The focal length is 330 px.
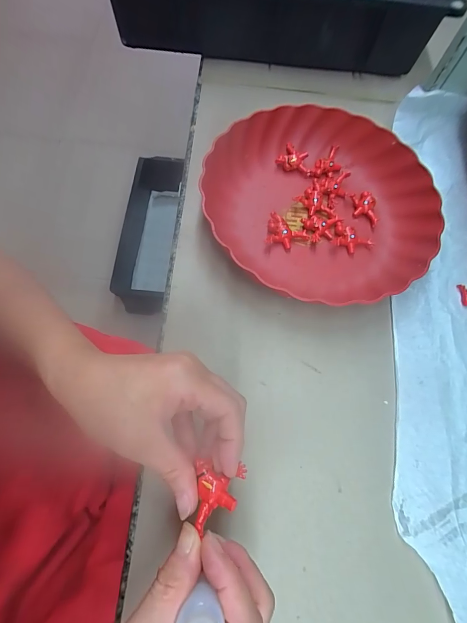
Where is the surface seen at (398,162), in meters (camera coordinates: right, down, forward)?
(0.188, -0.170, 0.371)

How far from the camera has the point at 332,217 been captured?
0.37 m

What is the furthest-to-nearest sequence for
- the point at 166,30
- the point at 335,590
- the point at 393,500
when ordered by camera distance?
1. the point at 166,30
2. the point at 393,500
3. the point at 335,590

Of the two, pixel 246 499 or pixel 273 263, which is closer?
pixel 246 499

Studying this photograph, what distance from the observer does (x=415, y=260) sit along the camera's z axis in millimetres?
326

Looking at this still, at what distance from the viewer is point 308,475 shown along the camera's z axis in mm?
282

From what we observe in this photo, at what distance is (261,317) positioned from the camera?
327 mm

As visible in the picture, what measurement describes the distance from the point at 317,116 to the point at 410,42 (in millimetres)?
194

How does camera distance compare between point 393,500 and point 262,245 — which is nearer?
point 393,500

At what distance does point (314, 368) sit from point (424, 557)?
168mm

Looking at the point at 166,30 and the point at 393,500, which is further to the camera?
the point at 166,30

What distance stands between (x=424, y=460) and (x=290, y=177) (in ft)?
1.09

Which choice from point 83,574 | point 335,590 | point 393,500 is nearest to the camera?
point 335,590

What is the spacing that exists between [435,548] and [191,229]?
0.36 metres

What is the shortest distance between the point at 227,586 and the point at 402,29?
1.967ft

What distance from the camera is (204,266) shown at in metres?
0.34

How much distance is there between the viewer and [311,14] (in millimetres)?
403

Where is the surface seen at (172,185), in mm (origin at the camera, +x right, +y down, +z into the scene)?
(-223, -463, 1193)

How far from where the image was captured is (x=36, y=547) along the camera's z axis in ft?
0.98

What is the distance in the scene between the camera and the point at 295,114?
0.38 metres

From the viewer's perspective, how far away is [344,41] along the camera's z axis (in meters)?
0.43

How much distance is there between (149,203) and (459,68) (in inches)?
41.79

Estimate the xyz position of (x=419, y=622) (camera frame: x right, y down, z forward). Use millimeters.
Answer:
(142, 238, 248)
